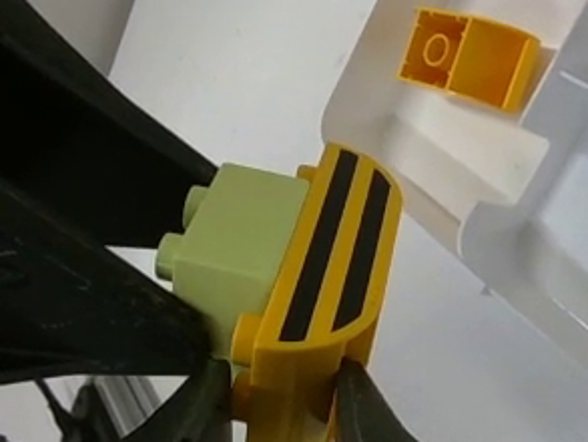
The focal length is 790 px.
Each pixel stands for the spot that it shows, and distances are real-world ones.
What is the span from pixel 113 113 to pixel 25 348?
5.2 centimetres

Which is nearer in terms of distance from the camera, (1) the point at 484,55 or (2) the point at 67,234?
(2) the point at 67,234

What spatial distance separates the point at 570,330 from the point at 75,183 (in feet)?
0.674

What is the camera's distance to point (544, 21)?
338 mm

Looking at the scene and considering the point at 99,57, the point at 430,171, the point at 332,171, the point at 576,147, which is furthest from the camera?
the point at 99,57

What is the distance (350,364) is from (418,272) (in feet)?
0.809

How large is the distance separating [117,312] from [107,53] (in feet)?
1.995

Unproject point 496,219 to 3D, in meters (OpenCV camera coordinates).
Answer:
(0.082, 0.000, 0.316)

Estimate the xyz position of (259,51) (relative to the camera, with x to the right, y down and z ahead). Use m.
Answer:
(-0.022, -0.109, 0.517)

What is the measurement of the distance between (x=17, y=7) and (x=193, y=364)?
86mm

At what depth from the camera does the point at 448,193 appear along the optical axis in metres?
0.367

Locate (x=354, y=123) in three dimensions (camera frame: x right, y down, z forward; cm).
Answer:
(3.0, -4.8, 39.6)

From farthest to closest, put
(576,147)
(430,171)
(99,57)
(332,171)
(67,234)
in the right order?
(99,57) > (430,171) > (576,147) > (332,171) > (67,234)

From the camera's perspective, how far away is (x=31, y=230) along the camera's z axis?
140mm

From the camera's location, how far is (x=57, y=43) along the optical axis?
173 mm

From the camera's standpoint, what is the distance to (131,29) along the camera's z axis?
0.684 metres

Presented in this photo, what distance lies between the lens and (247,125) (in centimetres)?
51.6

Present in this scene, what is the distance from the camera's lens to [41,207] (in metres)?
0.143

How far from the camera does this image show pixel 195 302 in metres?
0.148

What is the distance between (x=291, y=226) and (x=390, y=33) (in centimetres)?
24.6

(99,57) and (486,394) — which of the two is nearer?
(486,394)

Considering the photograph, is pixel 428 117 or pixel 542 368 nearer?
pixel 542 368

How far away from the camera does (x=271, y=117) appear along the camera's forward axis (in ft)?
1.625
